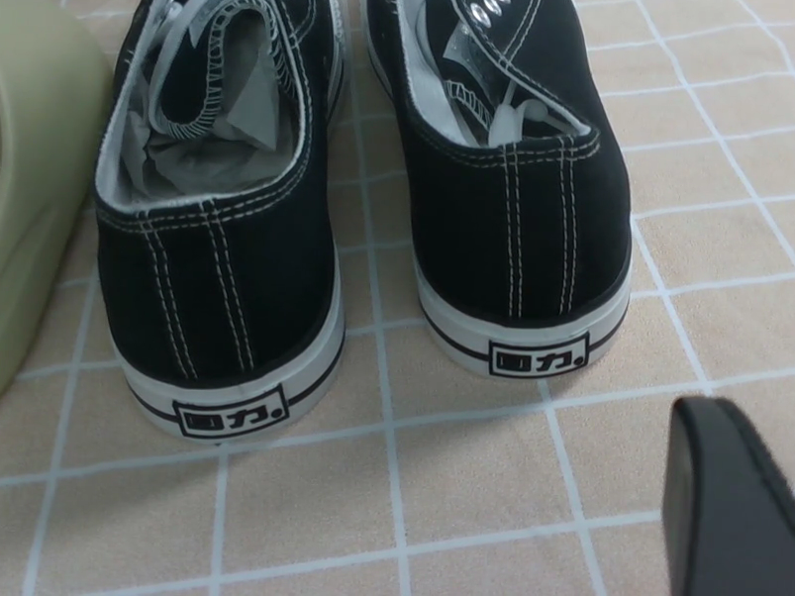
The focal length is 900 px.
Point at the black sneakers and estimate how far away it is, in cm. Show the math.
Pixel: (221, 210)
Endpoints: (95, 176), (327, 174)
Apparent size = sqrt((327 - 95)^2 + (176 - 174)^2) = 232 px
Actual size: about 6.2 cm
Distance = focal length * actual size / apparent size = 900 * 6.2 / 232 = 24.1 cm
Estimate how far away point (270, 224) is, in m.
0.233
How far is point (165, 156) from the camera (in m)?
0.268
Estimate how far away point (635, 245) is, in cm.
31.4
